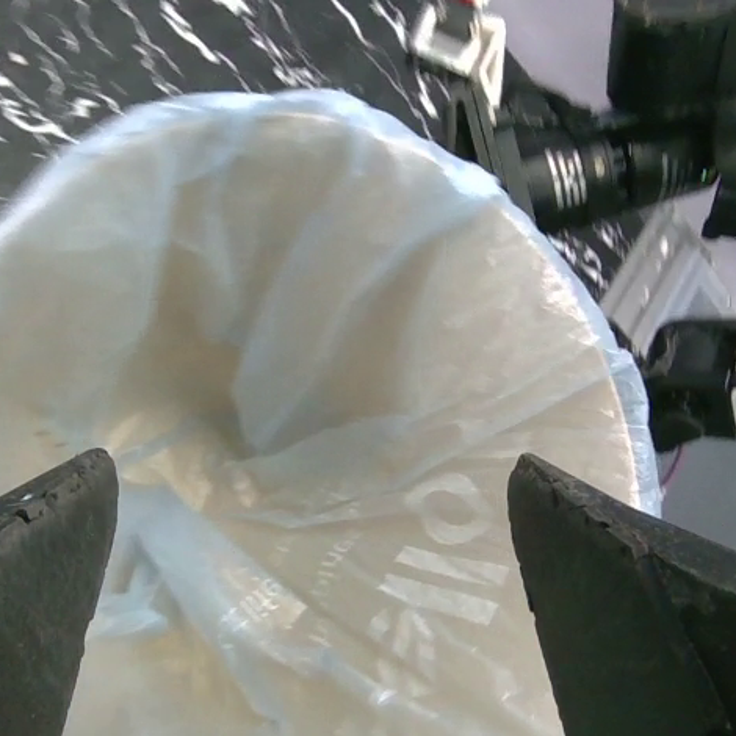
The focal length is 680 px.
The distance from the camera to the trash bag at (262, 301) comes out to 29.0 cm.
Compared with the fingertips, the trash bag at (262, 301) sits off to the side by 2.3 cm to the left.
